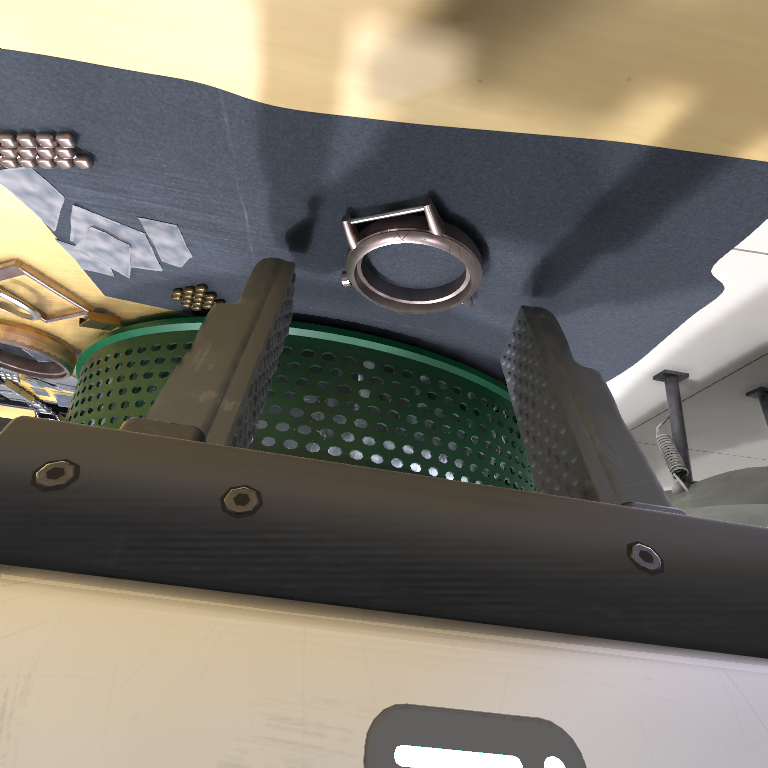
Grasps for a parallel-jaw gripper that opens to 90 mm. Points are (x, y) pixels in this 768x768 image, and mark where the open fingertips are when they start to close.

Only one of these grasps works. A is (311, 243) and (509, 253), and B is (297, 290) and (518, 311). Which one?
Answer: A

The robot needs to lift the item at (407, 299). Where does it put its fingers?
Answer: [[301, 243], [519, 265]]

